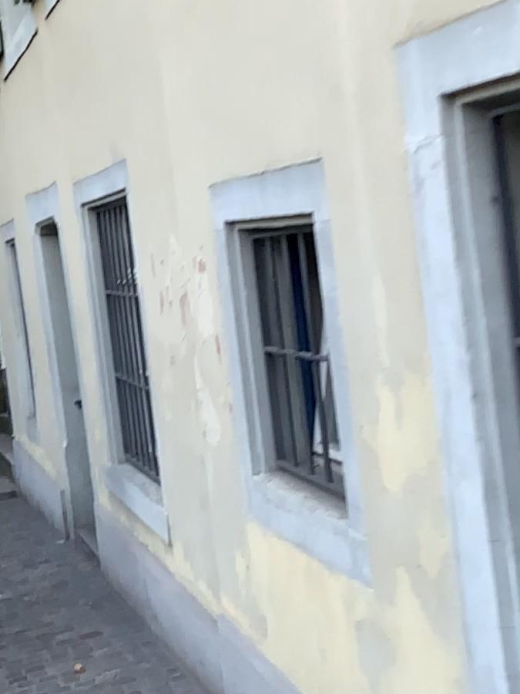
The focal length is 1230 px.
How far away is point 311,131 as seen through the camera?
2.87 meters

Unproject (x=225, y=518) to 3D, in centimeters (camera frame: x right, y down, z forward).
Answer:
(-12, 58, 422)

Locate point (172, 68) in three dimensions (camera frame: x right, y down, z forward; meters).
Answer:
(-0.29, -0.92, 4.01)

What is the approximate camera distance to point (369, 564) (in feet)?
9.61

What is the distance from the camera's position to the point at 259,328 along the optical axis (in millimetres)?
3755

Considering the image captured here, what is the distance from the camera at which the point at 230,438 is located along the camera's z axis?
4.05 metres

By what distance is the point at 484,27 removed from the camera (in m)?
2.00

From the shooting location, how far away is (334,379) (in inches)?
118

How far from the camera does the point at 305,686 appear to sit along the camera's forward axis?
357 centimetres

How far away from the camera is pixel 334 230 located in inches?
110

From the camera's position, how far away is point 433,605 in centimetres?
257
